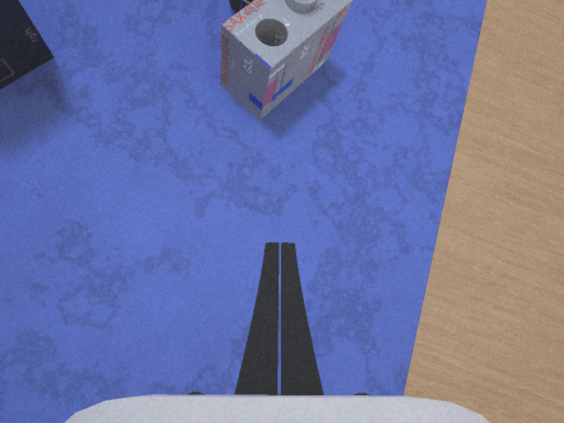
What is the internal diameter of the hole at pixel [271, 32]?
2 centimetres

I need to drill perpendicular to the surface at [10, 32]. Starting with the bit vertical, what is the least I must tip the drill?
90 degrees

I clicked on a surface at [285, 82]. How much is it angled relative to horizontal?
90 degrees

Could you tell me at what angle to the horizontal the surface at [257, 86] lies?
90 degrees

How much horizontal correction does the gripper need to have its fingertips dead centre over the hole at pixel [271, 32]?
15 centimetres

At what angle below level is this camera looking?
72 degrees

